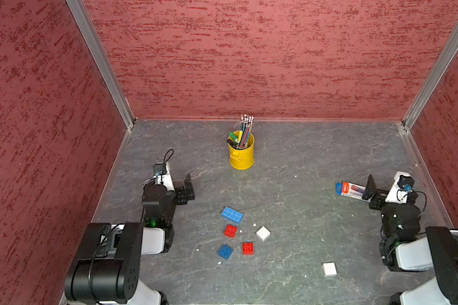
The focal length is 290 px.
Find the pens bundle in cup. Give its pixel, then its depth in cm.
(239, 140), 101.8 cm
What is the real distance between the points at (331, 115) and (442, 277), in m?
0.827
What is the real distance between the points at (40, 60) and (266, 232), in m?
0.785
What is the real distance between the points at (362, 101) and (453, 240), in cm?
77.3
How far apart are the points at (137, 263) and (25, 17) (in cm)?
66.2
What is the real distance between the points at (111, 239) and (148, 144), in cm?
67.5
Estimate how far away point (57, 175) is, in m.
0.822
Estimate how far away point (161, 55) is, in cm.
102.7
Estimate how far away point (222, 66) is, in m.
1.057
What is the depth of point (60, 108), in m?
0.833
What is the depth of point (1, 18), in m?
0.641
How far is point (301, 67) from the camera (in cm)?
105.6
